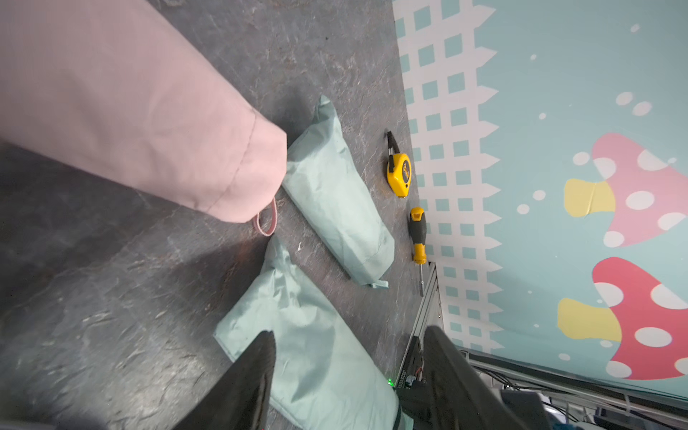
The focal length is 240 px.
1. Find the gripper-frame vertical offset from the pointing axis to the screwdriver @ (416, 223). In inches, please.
5.6 inches down.
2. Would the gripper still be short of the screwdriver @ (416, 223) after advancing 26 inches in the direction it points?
No.
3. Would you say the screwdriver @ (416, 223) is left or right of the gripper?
Right.
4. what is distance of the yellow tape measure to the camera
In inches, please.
14.6 inches.
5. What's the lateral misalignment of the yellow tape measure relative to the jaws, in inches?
3.2 inches right.
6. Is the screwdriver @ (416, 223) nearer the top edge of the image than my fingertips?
Yes.
